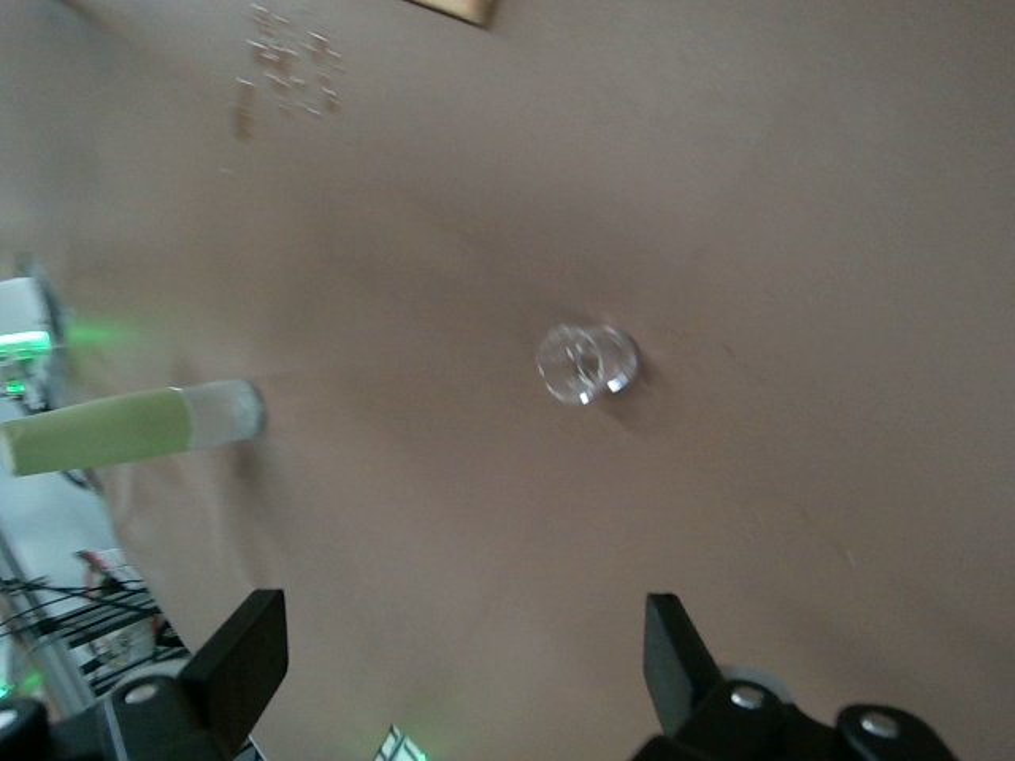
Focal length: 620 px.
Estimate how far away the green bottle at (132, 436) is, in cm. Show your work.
Physical size: about 6.9 cm
Opposite edges: (125, 393), (137, 461)
Apparent size = sqrt((137 - 125)^2 + (461 - 393)^2) = 69 px
Depth = focal length * physical size / apparent size = 620 * 6.9 / 69 = 62.0 cm
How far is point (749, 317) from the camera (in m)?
0.384
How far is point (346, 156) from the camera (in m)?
0.574
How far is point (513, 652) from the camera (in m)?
0.532
